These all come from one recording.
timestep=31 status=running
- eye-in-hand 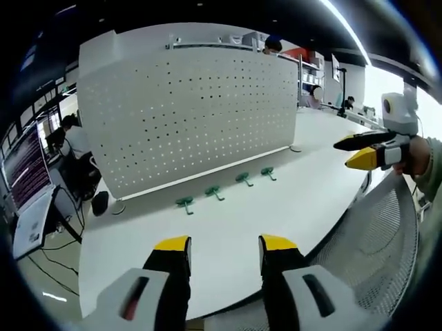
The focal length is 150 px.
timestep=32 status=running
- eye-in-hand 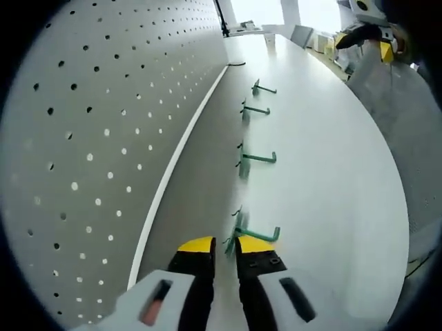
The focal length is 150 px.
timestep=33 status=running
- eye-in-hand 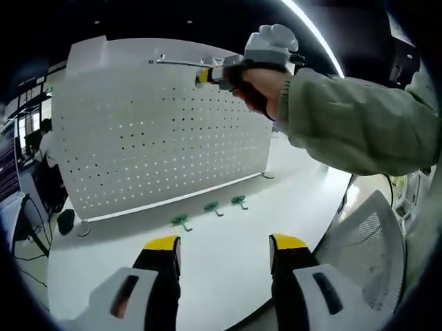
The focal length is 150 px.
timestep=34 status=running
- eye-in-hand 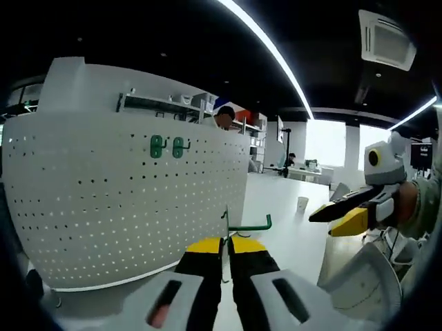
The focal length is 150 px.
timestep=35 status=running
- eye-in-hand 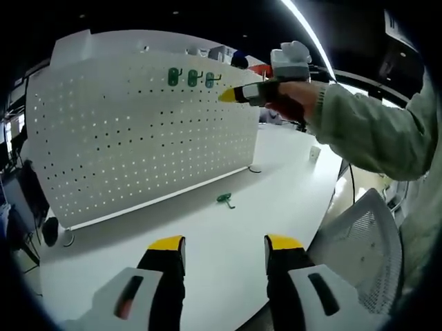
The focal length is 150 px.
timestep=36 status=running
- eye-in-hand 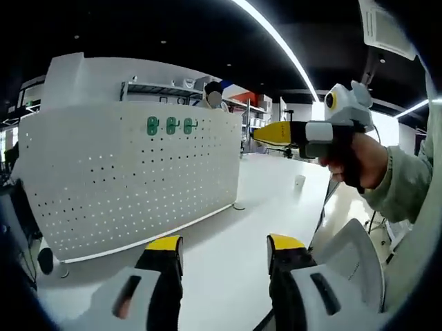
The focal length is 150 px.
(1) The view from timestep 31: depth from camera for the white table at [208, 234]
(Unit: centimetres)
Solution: The depth is 27 cm.
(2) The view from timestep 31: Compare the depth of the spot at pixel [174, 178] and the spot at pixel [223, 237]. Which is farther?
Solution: Probably the spot at pixel [174, 178].
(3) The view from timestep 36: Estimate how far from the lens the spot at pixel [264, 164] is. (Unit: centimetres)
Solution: 143 cm or so.
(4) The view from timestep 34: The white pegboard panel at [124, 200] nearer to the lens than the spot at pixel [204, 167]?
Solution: yes
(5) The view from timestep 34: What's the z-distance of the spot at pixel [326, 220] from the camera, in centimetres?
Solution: 16 cm from the camera.
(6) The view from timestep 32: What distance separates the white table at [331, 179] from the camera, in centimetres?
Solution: 13 cm, roughly.
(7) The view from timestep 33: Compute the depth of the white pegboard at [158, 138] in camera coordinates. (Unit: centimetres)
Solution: It's about 32 cm away.
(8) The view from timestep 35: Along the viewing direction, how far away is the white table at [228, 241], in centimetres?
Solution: It's about 28 cm away.
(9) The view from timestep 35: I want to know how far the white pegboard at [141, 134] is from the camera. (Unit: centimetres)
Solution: 28 cm or so.
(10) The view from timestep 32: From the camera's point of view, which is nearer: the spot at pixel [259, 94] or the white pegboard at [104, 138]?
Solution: The nearer one is the white pegboard at [104, 138].
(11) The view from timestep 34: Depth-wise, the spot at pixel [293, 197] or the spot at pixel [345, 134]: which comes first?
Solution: The spot at pixel [293, 197] sits closer.
